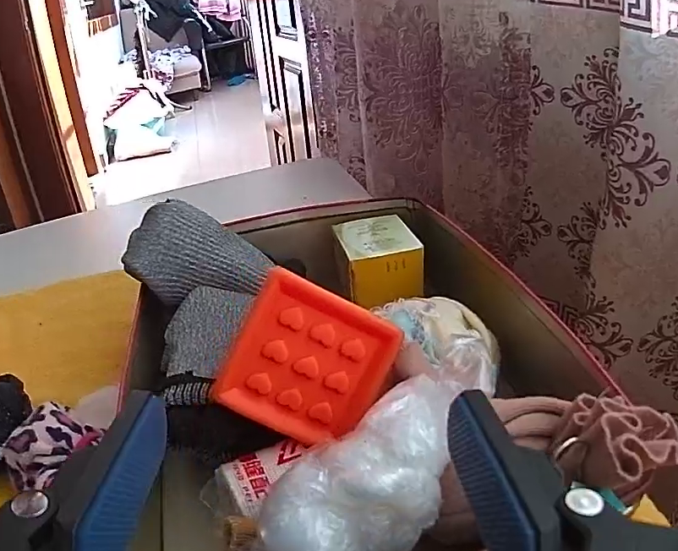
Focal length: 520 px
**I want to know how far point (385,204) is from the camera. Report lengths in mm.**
336 mm.

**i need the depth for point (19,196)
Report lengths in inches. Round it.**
57 in.

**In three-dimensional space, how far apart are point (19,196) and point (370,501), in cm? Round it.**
172 cm.

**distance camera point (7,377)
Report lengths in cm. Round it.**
24 cm.

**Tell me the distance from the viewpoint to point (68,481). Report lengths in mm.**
77 mm.

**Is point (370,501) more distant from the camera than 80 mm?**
Yes.

